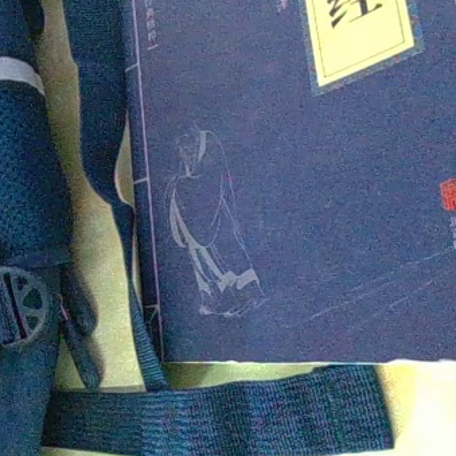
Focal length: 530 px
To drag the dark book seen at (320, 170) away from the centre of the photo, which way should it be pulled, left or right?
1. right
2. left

1

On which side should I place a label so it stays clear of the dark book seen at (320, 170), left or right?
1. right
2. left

2

